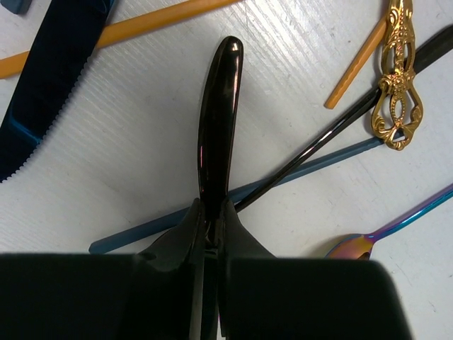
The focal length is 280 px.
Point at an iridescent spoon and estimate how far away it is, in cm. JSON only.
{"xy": [356, 247], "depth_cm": 17.1}
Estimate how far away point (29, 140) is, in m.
0.129
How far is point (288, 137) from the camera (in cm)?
14.4
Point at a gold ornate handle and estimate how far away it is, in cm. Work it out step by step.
Location: (395, 83)
Opposite edges: (391, 147), (411, 23)
Apparent span = sqrt((411 - 391)^2 + (147 - 23)^2) = 126 px
Real span: about 5.8 cm
Depth = focal length * real span / apparent span = 280 * 5.8 / 126 = 12.9 cm
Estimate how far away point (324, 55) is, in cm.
12.8
